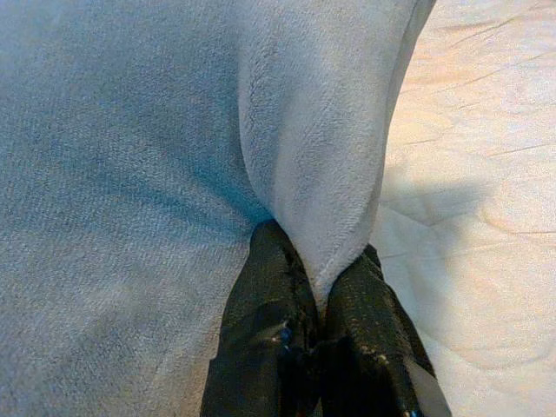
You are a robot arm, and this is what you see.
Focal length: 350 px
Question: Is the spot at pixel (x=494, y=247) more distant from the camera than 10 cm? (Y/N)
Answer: Y

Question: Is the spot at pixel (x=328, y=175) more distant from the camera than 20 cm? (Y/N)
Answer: N

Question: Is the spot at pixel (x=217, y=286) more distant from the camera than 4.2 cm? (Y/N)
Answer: Y

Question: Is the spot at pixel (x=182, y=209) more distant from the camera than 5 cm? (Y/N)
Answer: Y

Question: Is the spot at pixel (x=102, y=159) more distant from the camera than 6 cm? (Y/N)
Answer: Y

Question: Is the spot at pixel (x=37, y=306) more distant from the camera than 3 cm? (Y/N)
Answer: Y

